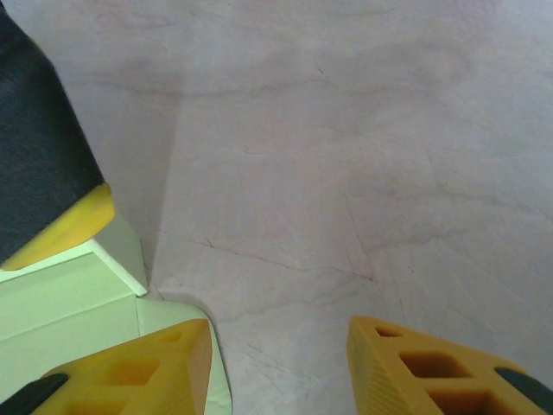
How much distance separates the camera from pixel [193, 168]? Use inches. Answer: 9.8 in from the camera.
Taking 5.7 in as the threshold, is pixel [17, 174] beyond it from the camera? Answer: Nope
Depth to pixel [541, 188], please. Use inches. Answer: The camera is 8.5 in from pixel [541, 188].
